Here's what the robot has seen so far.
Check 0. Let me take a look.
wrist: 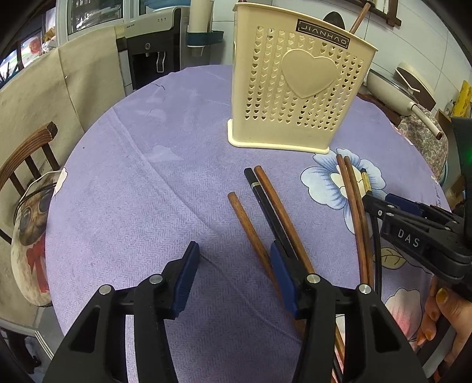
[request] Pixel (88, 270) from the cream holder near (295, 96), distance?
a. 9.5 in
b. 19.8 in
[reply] a
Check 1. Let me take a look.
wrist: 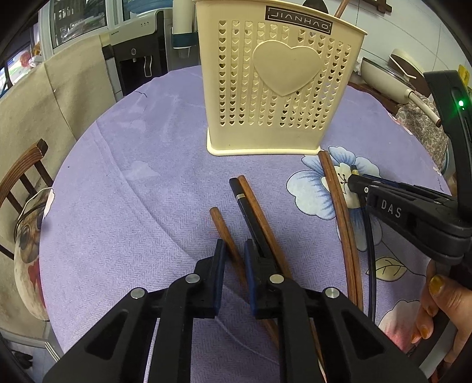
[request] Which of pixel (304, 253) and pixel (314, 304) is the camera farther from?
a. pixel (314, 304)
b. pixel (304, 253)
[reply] b
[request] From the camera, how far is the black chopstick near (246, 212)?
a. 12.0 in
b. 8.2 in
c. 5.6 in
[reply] c
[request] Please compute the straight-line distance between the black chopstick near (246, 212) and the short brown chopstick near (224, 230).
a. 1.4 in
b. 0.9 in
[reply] b
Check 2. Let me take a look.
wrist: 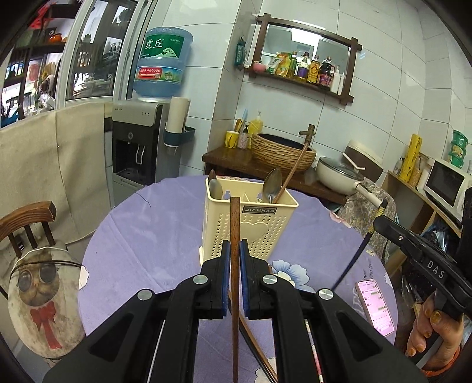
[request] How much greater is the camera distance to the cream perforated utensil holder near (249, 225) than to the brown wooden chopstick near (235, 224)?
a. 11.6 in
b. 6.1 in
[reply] b
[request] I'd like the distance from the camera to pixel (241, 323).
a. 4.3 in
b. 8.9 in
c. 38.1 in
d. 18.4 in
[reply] b
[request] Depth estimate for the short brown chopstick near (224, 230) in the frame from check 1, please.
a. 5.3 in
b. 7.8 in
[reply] a
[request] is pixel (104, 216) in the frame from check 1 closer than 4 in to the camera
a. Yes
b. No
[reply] b
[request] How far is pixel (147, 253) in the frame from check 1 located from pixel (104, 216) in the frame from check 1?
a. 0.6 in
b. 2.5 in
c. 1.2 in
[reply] b
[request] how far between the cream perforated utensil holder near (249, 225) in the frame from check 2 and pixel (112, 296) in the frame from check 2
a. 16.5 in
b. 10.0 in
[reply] b
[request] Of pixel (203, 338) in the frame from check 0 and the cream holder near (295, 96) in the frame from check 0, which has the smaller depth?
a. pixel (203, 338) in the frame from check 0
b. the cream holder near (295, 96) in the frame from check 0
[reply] a
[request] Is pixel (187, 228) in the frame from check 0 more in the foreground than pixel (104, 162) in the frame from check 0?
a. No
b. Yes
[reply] b
